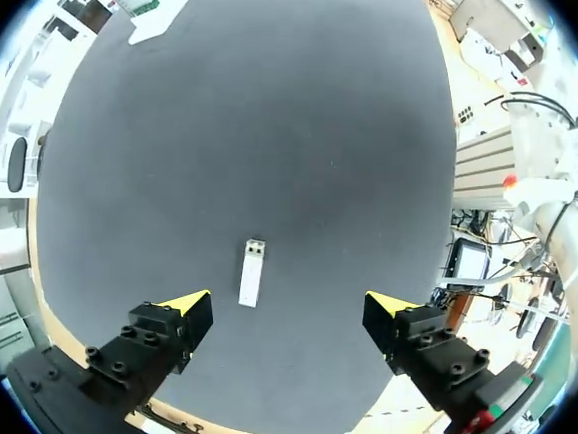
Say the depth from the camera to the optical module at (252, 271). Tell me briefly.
Somewhere near 158 millimeters.
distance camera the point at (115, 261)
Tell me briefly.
That's 167 millimeters.
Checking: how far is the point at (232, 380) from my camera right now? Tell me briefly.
Somewhere near 160 millimeters.
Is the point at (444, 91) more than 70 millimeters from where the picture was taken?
yes
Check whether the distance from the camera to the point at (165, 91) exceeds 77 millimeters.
yes
